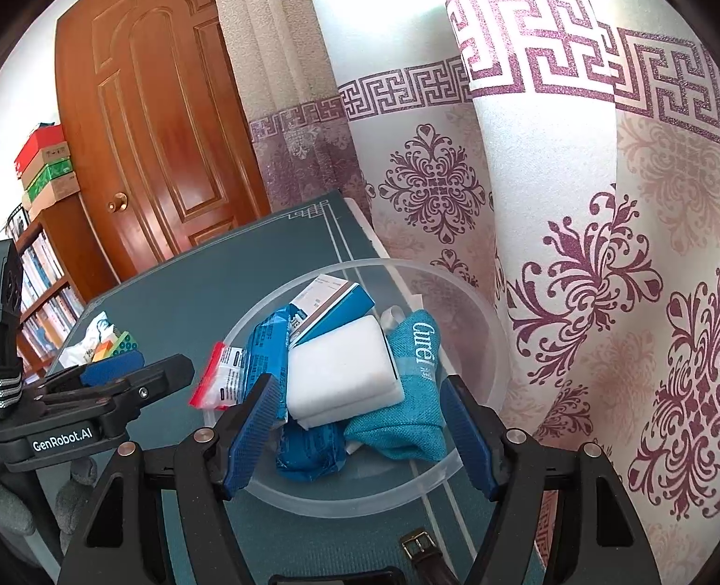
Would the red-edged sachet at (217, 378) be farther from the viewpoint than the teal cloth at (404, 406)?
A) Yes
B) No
A)
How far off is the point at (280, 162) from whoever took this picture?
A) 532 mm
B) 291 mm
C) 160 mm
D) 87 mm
A)
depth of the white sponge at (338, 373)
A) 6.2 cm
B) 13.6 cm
B)
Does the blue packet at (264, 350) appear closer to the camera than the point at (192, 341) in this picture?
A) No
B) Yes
B)
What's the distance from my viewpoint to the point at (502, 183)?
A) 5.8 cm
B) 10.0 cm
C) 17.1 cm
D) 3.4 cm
B)
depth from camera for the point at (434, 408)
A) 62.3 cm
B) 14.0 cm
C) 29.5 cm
B)
